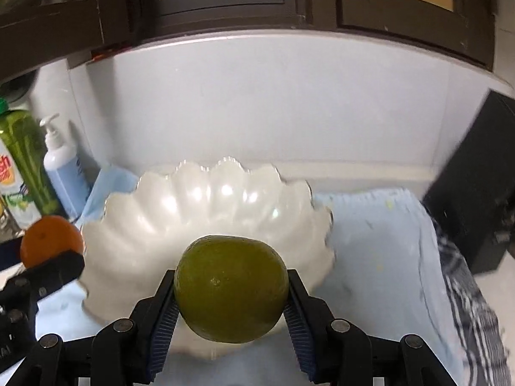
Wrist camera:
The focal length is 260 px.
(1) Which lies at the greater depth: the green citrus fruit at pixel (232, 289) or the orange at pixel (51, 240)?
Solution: I think the orange.
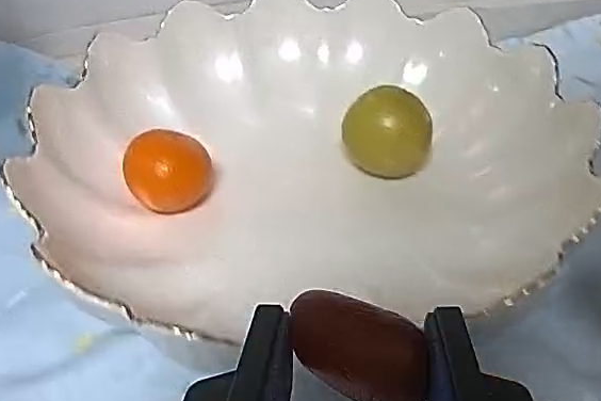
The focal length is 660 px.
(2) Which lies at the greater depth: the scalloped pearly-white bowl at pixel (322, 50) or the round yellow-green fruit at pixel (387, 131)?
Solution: I think the scalloped pearly-white bowl.
